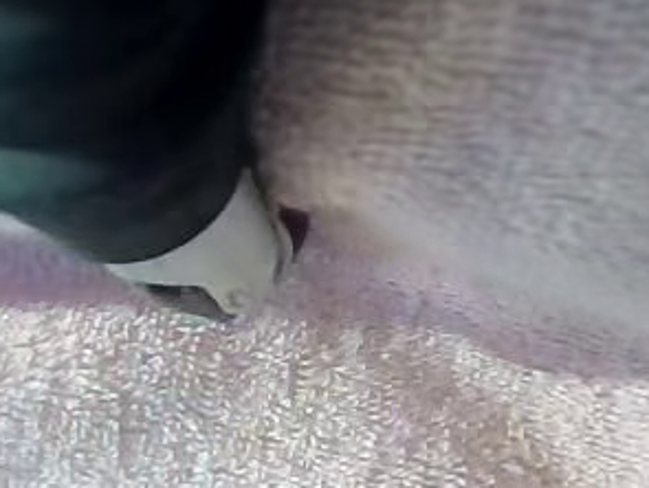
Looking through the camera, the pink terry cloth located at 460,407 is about 10.3 centimeters away.
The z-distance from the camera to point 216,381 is 9.8 centimeters.
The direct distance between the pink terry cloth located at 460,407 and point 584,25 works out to 5.6 centimeters.
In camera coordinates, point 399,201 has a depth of 9.6 centimeters.
